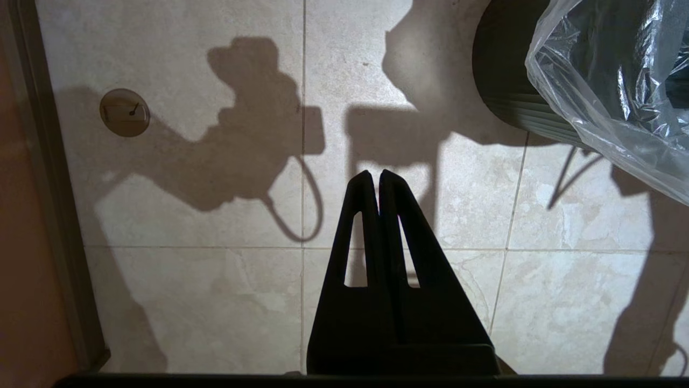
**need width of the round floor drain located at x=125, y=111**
Best guess: 59 millimetres.

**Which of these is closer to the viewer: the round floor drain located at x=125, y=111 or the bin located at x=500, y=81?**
Looks like the bin.

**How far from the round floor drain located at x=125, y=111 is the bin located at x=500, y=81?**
It's about 446 millimetres.

